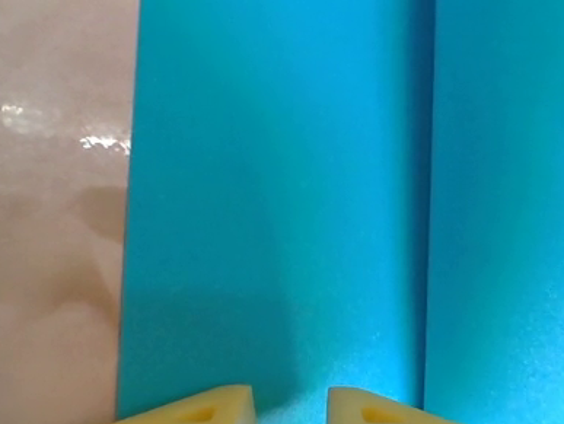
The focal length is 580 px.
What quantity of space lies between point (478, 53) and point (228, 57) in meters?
0.040

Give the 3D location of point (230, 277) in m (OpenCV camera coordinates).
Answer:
(-0.007, 0.009, 0.083)

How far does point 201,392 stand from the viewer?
0.283 ft

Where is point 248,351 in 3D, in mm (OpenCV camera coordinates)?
(-5, 21, 87)

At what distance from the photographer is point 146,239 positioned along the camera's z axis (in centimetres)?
7.6

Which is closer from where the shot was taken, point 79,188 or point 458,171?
point 79,188

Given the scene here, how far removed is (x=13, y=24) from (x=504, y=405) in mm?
94

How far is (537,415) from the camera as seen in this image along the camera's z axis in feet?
0.322

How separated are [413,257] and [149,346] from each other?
1.93 inches

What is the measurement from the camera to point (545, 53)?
0.083m

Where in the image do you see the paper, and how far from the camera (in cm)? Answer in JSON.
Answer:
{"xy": [280, 140], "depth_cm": 8.2}

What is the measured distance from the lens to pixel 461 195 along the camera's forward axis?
95 mm

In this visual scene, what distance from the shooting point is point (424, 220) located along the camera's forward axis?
0.103m

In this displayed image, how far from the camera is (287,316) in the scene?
0.089 metres

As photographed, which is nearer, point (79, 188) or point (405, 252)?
point (79, 188)

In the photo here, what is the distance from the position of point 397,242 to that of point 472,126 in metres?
0.023

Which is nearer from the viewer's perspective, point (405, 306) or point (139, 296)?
point (139, 296)

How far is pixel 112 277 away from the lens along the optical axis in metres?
0.075
